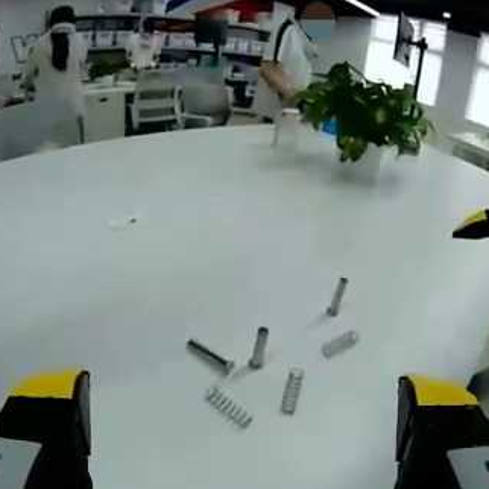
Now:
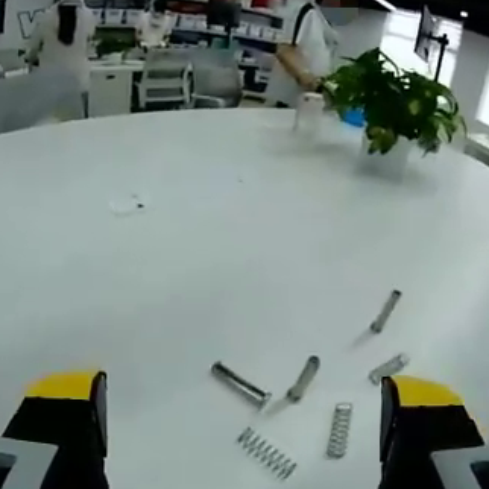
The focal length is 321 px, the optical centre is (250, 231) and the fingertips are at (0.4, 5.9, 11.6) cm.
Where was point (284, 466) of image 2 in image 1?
[242, 419]
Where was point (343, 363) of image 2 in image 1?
[300, 339]
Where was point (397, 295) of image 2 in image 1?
[344, 282]
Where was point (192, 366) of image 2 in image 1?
[171, 344]
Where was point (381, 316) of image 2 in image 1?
[335, 301]
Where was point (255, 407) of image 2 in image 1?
[222, 374]
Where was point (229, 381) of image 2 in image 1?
[200, 354]
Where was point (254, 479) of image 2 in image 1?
[217, 428]
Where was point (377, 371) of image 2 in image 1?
[329, 346]
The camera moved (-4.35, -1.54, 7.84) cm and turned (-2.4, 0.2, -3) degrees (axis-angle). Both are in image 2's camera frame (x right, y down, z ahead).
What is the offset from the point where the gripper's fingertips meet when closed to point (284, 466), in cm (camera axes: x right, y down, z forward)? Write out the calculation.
Match in image 1: (242, 419)
Lens distortion: too large to triangulate
Estimated depth ≈ 20.2 cm
Right of the camera ≈ 2.7 cm
Down from the camera ≈ 18.5 cm
Offset = (right, down, depth) − fingertips = (2.7, 18.5, 20.2) − (0.4, 5.9, 11.6) = (2.3, 12.6, 8.6) cm
Between the fingers? no
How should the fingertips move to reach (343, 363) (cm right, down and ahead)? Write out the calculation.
Match in image 1: (300, 339)
Lens distortion: too large to triangulate
Estimated depth ≈ 30.0 cm
Right of the camera ≈ 9.6 cm
Down from the camera ≈ 13.6 cm
Offset = (right, down, depth) − fingertips = (9.6, 13.6, 30.0) − (0.4, 5.9, 11.6) = (9.2, 7.7, 18.4) cm
Between the fingers? no
